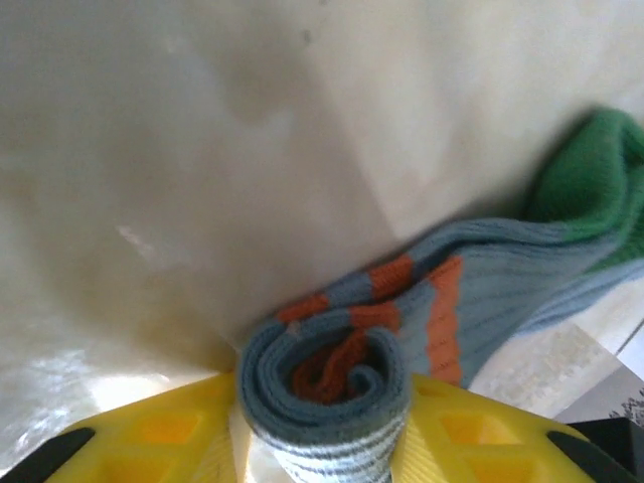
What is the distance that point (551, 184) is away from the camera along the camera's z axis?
9.6cm

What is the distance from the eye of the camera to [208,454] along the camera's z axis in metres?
0.062

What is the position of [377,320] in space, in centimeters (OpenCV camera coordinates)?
(1.3, 1.6, 8.4)

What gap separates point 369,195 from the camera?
7.1 centimetres

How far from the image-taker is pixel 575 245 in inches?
3.76

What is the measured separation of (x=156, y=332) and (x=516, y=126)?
79 millimetres

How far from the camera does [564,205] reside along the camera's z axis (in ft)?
0.316

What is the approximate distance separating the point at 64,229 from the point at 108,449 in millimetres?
34

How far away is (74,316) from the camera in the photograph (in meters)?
0.057

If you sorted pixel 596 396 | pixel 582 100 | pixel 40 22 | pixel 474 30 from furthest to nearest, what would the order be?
pixel 596 396, pixel 582 100, pixel 474 30, pixel 40 22

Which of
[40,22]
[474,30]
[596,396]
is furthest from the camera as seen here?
[596,396]

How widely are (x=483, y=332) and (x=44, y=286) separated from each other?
0.335ft

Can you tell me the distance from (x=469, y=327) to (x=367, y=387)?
0.136ft

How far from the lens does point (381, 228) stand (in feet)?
0.261

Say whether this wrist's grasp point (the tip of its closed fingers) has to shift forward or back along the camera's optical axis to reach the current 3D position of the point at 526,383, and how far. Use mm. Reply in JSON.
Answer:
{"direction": "forward", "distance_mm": 189}

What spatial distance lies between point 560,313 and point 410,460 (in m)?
0.091

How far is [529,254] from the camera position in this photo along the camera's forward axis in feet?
0.302

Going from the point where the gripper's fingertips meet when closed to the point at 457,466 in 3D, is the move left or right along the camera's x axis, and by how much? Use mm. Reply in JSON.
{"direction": "right", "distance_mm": 19}

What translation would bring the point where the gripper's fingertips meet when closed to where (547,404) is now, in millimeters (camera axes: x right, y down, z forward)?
(258, 143, 342)

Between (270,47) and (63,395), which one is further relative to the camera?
(63,395)

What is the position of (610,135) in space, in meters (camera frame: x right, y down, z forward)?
(0.067, -0.025, 0.089)

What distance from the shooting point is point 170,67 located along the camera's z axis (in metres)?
0.043

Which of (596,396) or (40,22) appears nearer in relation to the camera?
(40,22)

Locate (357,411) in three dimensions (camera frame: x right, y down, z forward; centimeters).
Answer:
(0.8, 3.0, 7.1)

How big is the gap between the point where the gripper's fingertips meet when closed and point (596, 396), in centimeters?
72.8

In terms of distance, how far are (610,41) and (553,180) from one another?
0.101ft

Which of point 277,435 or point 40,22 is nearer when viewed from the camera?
point 40,22
